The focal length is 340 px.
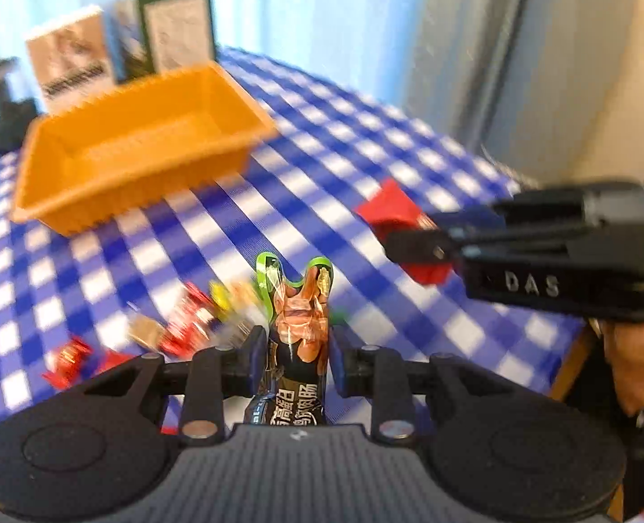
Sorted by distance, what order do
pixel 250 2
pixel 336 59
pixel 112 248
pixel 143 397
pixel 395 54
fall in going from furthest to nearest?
pixel 395 54 > pixel 336 59 > pixel 250 2 > pixel 112 248 > pixel 143 397

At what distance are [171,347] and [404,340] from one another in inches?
6.48

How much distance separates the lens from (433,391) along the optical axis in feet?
0.290

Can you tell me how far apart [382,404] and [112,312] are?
0.239 m

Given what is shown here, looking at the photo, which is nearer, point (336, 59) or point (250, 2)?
point (250, 2)

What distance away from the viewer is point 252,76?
51.4cm

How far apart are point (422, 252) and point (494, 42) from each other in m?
1.191

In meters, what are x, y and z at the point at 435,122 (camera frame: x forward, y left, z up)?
(1.180, -0.450, 0.537)

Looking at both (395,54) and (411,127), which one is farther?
(395,54)

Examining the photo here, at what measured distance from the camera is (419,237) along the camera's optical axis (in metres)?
0.161

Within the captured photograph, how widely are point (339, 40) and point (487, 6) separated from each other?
1.812ft

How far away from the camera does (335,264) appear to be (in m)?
0.277

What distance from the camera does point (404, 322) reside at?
0.810 ft

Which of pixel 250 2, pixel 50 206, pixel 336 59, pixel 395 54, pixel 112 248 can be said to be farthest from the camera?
pixel 395 54

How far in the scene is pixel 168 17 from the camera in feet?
1.129

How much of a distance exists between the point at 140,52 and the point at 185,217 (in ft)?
0.968

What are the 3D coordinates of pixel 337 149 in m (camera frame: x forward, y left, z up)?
(0.383, -0.020, 0.133)

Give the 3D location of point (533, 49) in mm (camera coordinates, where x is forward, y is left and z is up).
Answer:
(789, -729, 699)

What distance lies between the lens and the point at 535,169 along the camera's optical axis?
1.045 metres

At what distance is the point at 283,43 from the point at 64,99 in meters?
0.599

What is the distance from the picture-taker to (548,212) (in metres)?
0.144

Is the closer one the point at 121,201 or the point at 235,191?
the point at 121,201

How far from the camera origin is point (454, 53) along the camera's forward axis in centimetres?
94.3
